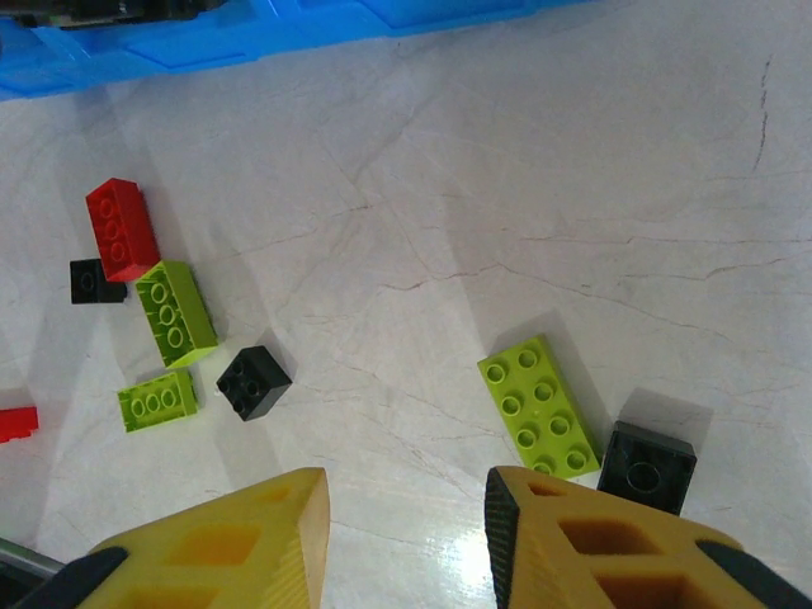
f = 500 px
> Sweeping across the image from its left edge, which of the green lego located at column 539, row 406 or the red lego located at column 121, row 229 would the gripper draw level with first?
The red lego.
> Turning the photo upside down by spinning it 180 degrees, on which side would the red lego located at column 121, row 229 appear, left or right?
Right.
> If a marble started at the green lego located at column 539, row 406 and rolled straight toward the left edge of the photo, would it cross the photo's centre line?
Yes.
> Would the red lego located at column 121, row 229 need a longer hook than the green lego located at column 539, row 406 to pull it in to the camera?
Yes.
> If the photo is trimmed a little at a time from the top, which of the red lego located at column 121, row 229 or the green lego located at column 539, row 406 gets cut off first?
The red lego.
